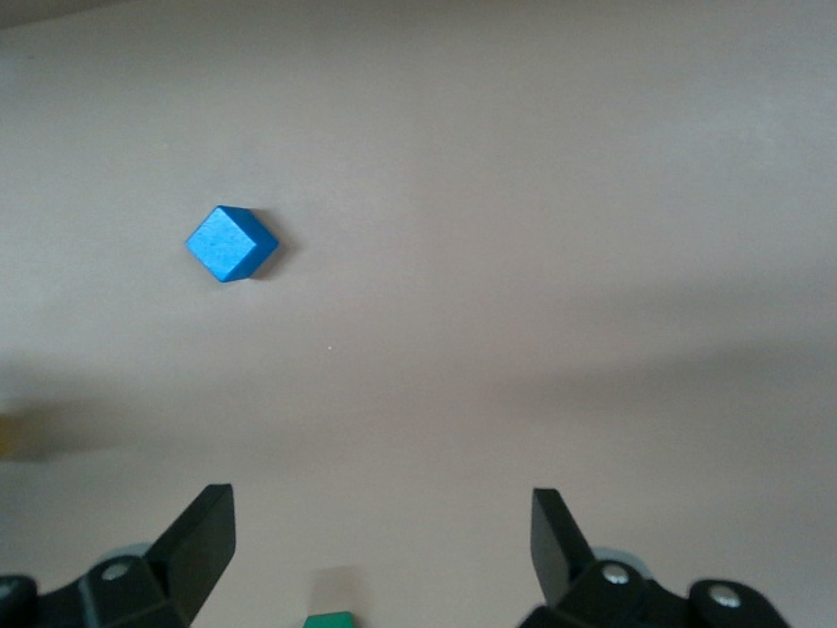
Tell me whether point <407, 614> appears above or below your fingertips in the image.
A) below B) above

A)

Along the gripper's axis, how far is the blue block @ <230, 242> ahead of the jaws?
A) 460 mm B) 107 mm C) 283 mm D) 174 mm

C)

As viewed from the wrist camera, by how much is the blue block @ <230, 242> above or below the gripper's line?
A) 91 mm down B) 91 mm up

B)

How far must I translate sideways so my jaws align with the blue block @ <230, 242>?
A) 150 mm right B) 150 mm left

B)

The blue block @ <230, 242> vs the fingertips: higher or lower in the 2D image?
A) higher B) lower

A)

